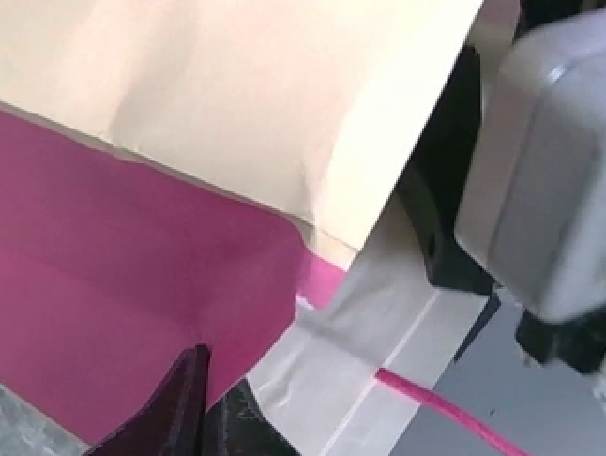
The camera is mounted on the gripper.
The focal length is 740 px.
the surface at (x=106, y=346) ↔ the surface at (x=387, y=256) distance	9.7 centimetres.
range to the surface at (x=590, y=72)	10.2 centimetres.
3D distance between the surface at (x=171, y=316) and the surface at (x=590, y=72)	8.8 centimetres.
range to the surface at (x=280, y=139)	12.0 centimetres.
lens-to-surface at (x=106, y=346) distance	16.1 centimetres.
the surface at (x=490, y=323) → the surface at (x=287, y=34) length	43.8 centimetres.
distance camera to the surface at (x=490, y=323)	53.0 centimetres.
the surface at (x=287, y=34) distance from lens	12.6 centimetres.
